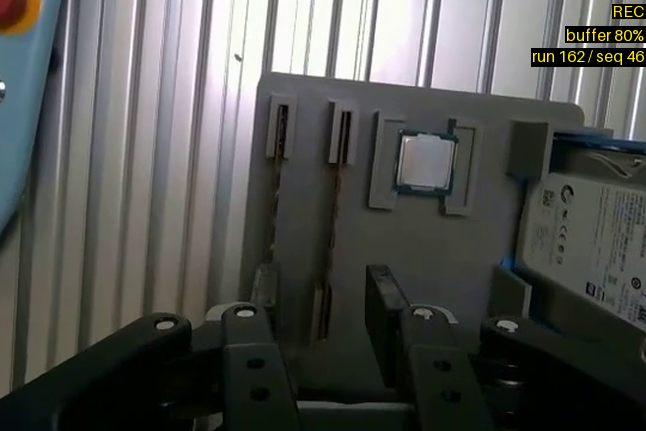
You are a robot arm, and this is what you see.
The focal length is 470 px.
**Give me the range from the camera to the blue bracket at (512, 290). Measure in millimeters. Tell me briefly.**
Maybe 278 millimeters.

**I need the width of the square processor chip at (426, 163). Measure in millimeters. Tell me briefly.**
My estimate is 33 millimeters.

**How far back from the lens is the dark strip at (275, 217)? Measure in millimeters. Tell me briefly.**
Roughly 292 millimeters from the viewpoint.

